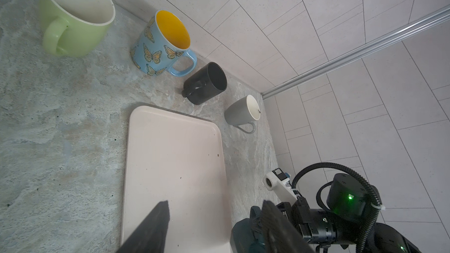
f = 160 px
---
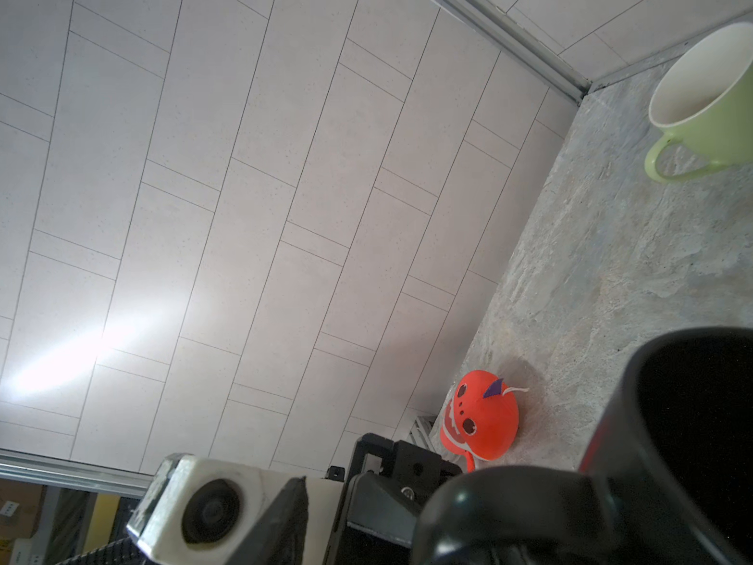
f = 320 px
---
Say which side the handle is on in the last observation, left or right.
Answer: Right.
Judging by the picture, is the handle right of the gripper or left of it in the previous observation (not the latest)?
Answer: Left.
